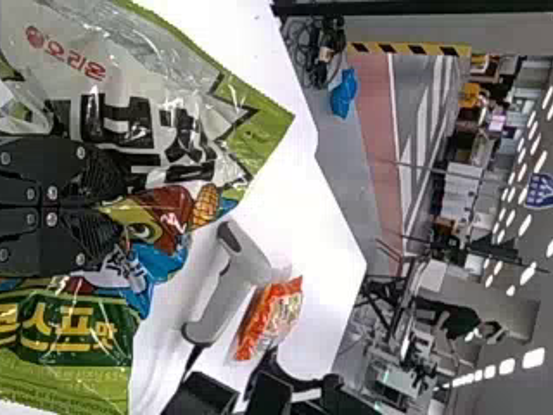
The camera is separated from the surface at column 360, row 118 by 353.2 centimetres.
Out of the surface at column 327, row 206 and the surface at column 292, row 287, the one further from the camera is the surface at column 327, row 206.
The picture puts the surface at column 546, row 156 at a depth of 844.6 centimetres.
Of the surface at column 237, row 260 and the surface at column 425, row 45, the one farther from the camera is the surface at column 425, row 45.
